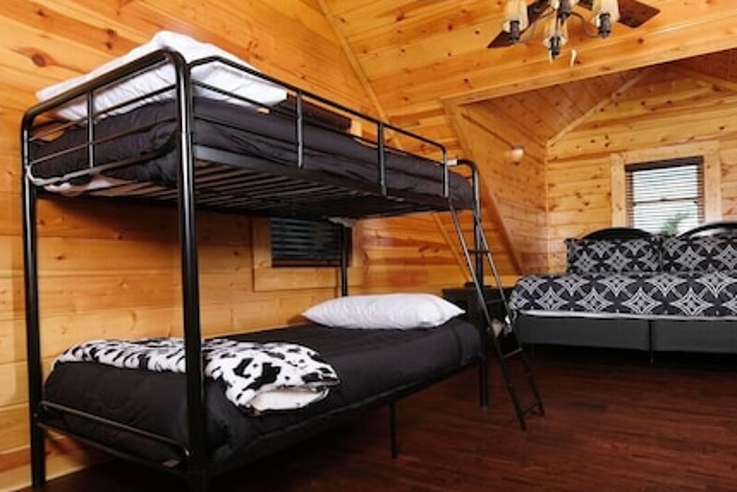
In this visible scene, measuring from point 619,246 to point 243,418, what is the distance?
13.5 ft

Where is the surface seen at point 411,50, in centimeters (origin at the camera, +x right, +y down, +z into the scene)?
(28, -124, 331)

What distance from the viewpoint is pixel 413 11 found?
3067 mm

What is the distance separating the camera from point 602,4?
1.90 m

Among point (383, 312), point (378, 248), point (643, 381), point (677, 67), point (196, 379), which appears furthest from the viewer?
point (677, 67)

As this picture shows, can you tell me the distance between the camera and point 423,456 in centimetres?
203

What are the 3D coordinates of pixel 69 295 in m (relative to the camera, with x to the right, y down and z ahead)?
(-1.11, 0.18, 2.07)

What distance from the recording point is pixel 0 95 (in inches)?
75.4

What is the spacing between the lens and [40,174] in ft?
6.06

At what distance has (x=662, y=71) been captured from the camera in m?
4.82

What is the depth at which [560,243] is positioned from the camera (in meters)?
5.37

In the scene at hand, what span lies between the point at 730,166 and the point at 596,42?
2738 mm

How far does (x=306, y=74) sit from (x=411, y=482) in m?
2.34

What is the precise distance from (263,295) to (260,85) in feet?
4.87

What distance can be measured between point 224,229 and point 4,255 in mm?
936

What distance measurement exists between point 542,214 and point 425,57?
105 inches

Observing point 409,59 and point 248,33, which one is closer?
point 248,33

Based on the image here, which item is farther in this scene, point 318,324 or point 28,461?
point 318,324

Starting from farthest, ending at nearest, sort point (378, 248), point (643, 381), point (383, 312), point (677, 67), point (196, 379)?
1. point (677, 67)
2. point (378, 248)
3. point (643, 381)
4. point (383, 312)
5. point (196, 379)

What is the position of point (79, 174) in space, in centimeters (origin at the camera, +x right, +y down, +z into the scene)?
(-87, -22, 166)

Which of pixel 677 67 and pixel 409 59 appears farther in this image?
pixel 677 67

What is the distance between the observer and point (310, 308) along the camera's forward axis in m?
2.96

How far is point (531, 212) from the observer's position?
201 inches
